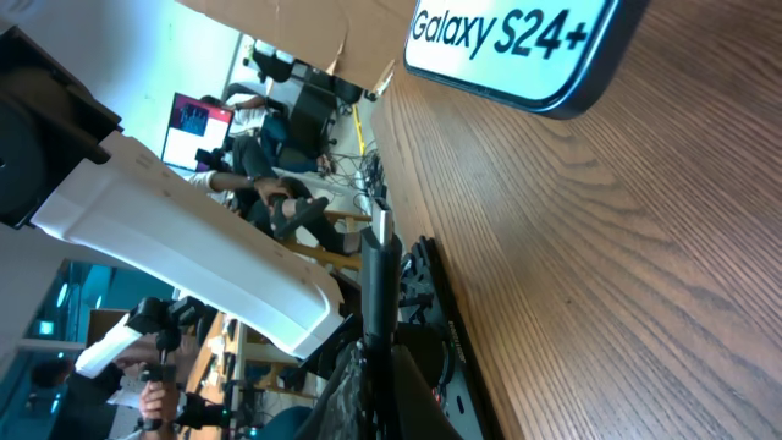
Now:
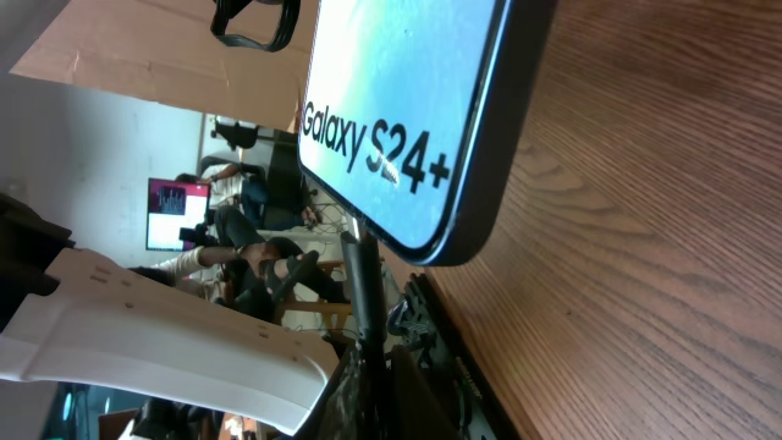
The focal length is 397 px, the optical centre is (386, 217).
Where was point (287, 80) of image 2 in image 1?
[336, 19]
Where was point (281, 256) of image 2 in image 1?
[292, 195]
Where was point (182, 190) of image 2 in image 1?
[206, 111]
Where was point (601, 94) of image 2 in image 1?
[657, 96]
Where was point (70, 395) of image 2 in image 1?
[66, 285]
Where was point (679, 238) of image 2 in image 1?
[698, 252]
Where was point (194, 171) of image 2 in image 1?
[220, 96]
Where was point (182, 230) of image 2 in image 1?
[199, 151]
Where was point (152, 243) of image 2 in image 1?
[167, 158]
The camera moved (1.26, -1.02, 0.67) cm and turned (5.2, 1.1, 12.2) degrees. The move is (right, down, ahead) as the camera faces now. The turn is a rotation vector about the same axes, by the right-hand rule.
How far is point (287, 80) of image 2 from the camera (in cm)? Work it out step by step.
In image 1: (336, 19)
Lens distortion: small
With the camera's turn undone = (336, 19) rotated by (-5.2, -1.1, -12.2) degrees = (295, 76)
Parallax in x = 295 − 287 = 8 px, too small to triangulate
Depth ≈ 71.8 cm
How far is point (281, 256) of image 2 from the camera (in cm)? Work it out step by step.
In image 1: (292, 195)
Lens distortion: small
With the camera's turn undone = (292, 195) rotated by (-5.2, -1.1, -12.2) degrees = (285, 252)
Parallax in x = 285 − 281 = 4 px, too small to triangulate
Depth ≈ 170.6 cm
